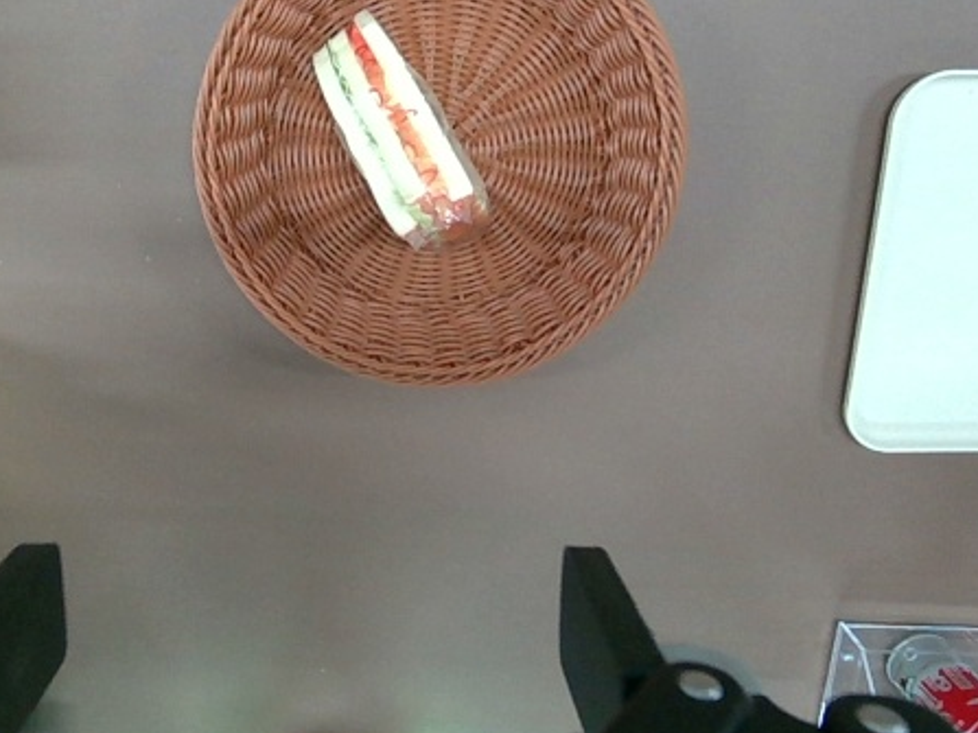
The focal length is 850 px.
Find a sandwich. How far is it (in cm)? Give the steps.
Pixel: (399, 130)
Endpoints: (351, 156), (438, 106)
Size in pixels = √((438 - 351)² + (156 - 106)²) = 100 px
Physical size ≈ 5.5 cm
Depth = focal length · physical size / size in pixels = 850 · 5.5 / 100 = 46.8 cm
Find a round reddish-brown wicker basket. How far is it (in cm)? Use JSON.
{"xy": [552, 278], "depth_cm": 55.9}
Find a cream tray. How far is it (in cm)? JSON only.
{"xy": [968, 265], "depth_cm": 57.4}
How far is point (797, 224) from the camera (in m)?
0.570
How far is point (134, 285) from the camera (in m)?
0.591
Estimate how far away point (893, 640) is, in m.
0.649
